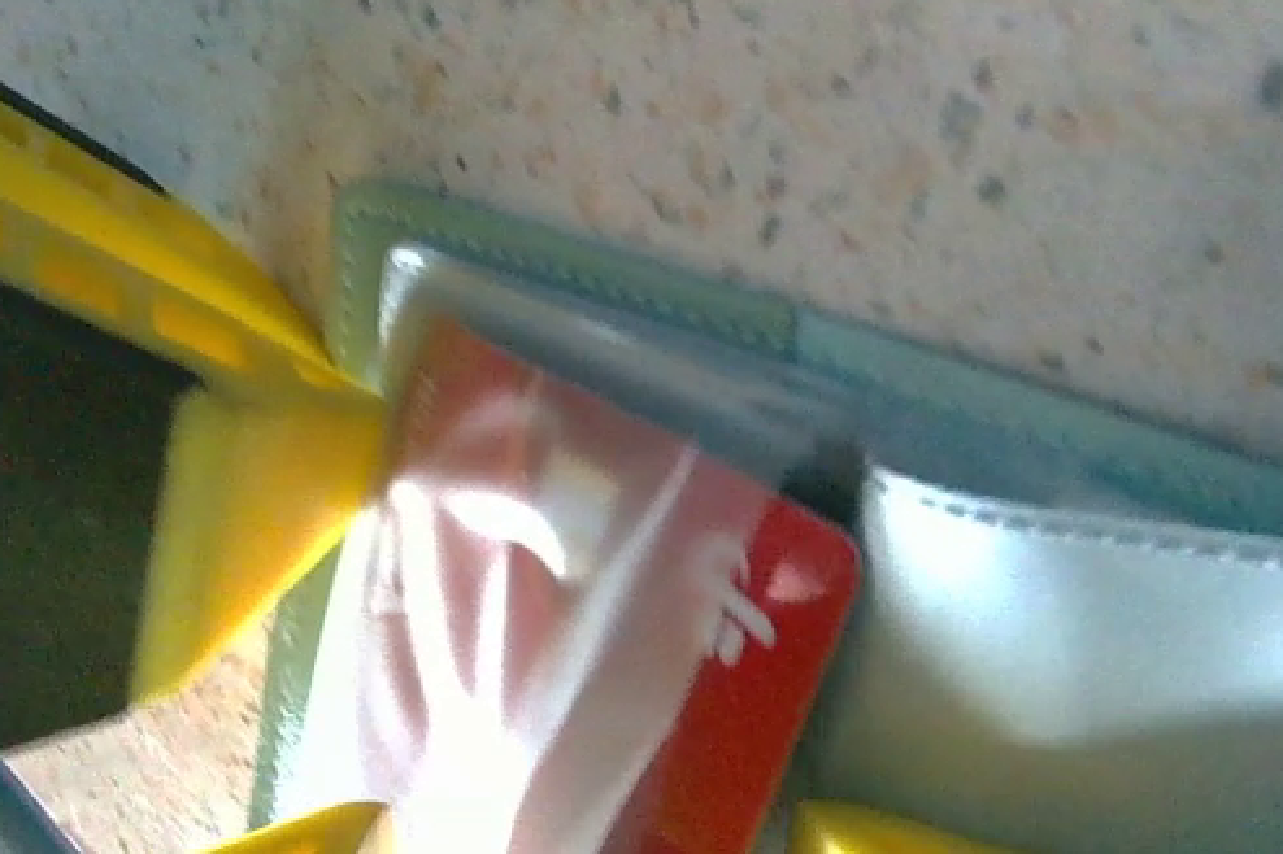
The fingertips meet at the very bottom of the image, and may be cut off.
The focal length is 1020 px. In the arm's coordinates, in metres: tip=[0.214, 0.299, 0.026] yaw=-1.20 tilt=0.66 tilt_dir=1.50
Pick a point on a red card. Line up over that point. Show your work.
Red card: pixel (640, 624)
Spot straight below the gripper: (615, 834)
Gap right in the picture ≈ 0.003 m
Gap up in the picture ≈ 0.020 m
Picture right, in the arm's axes = (cos(yaw), sin(yaw)) = (cos(-1.20), sin(-1.20)) = (0.362, -0.932)
Picture up, in the arm's axes = (-sin(yaw), cos(yaw)) = (0.932, 0.362)
Move = gap right * picture right + gap up * picture up = 0.003 * (0.362, -0.932) + 0.020 * (0.932, 0.362) = (0.020, 0.004) m
Target = tip + move = (0.214, 0.299) + (0.020, 0.004) = (0.234, 0.303) m
Length of the move = sqrt(0.020^2 + 0.004^2) = 0.02040 m
Lined up before moving (within 0.02 m)? 0.02040 >= 0.02, so no
